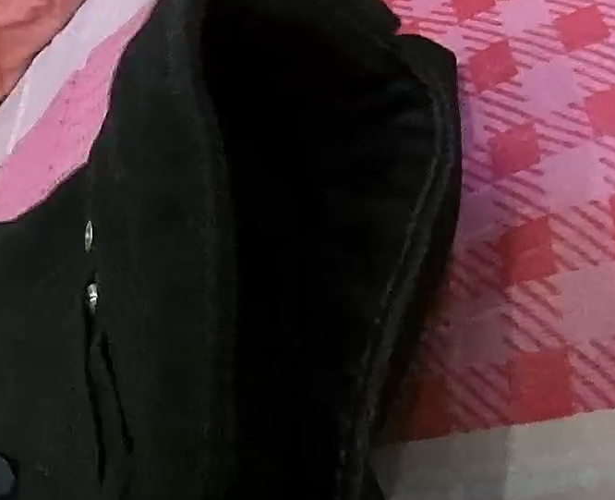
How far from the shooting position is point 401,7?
157mm

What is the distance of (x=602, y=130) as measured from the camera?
0.103 metres

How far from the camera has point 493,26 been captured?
131 millimetres

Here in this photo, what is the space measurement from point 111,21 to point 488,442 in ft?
1.222

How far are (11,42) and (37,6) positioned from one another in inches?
2.75

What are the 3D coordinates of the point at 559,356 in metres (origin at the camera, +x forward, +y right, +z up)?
(0.095, 0.046, -0.018)

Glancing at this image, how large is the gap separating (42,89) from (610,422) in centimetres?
48.4

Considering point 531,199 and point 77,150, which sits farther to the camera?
point 77,150

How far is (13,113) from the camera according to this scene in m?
0.504

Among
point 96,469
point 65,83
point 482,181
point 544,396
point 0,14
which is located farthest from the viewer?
point 0,14

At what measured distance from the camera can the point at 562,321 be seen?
9.7cm

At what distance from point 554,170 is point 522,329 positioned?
0.033 metres

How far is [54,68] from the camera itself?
435 millimetres

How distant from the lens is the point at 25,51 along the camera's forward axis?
506mm

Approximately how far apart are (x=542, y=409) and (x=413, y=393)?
0.029m

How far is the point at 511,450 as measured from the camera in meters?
0.094

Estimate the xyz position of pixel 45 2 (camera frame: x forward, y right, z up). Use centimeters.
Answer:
(45.1, -23.3, 23.8)

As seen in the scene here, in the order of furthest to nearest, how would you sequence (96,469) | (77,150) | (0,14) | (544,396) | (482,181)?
(0,14) → (77,150) → (96,469) → (482,181) → (544,396)

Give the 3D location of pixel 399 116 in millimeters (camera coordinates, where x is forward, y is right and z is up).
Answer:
(104, 17, 25)

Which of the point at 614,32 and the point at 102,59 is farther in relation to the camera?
the point at 102,59

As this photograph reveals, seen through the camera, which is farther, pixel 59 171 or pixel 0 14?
pixel 0 14

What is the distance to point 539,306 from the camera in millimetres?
101
